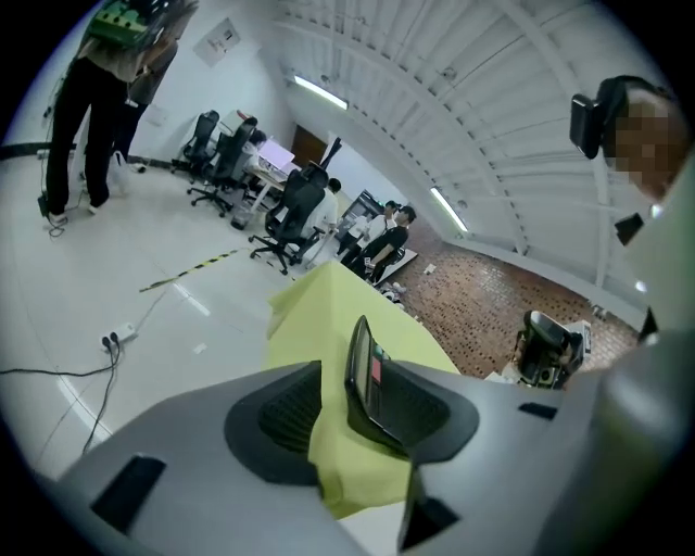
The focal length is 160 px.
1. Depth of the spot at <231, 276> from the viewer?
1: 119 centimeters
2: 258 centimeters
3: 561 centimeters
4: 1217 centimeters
1
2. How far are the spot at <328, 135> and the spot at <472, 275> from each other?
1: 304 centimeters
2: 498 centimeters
2
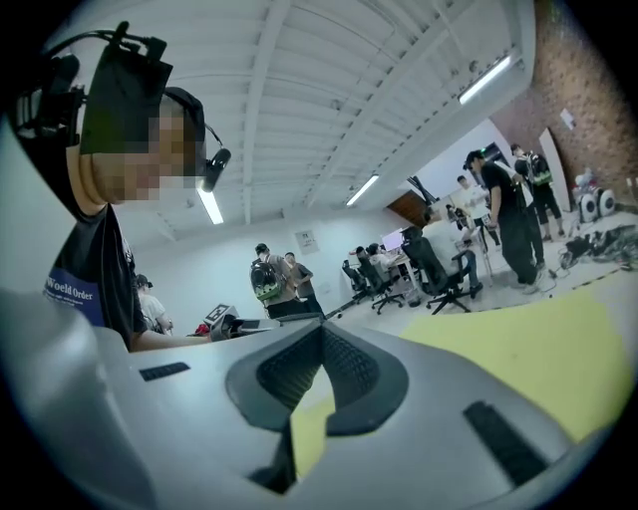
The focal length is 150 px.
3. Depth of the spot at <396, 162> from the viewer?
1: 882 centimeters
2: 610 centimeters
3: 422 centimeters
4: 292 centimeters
4
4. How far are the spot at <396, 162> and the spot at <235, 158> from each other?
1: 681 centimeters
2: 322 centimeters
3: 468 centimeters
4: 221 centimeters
2
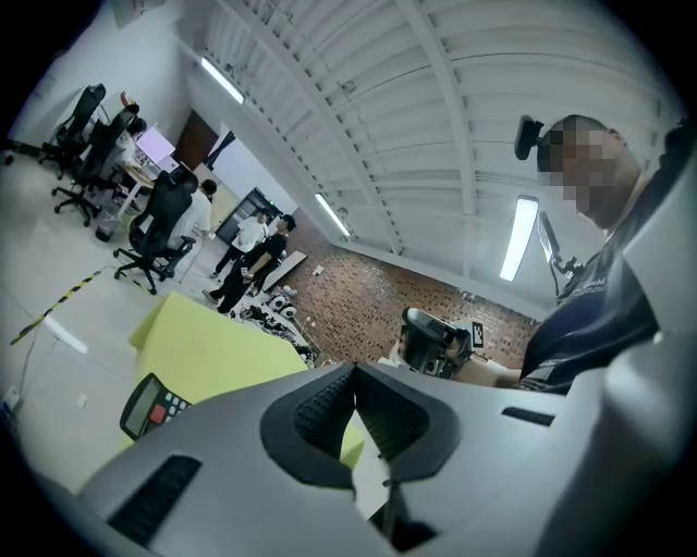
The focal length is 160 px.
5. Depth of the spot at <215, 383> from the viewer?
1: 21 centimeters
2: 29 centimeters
2
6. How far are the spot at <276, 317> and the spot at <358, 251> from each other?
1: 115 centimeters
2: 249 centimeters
2
